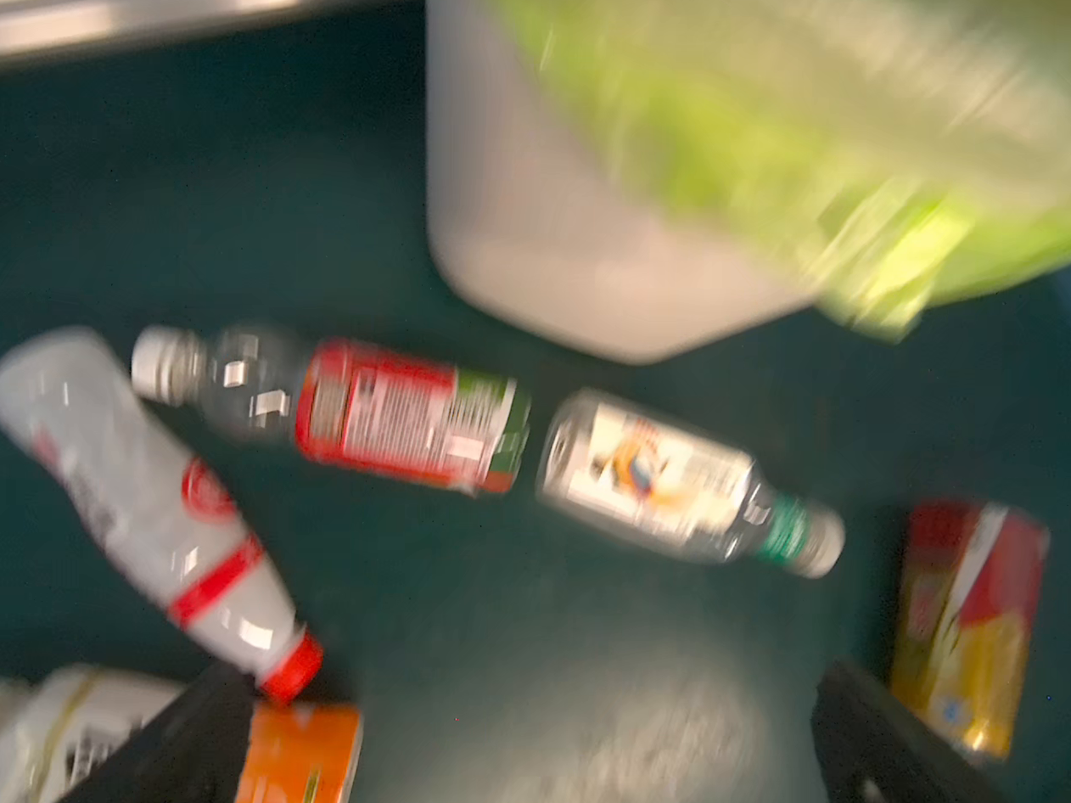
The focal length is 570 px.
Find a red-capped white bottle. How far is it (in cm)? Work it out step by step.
Location: (153, 504)
Endpoints: (20, 345), (303, 687)
Apparent span = √((303 - 20)² + (687 - 345)²) = 444 px
True span ≈ 21.5 cm
Distance = focal length · true span / apparent span = 570 · 21.5 / 444 = 27.6 cm
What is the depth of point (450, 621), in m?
0.35
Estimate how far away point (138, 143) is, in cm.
36.8
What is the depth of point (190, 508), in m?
0.29
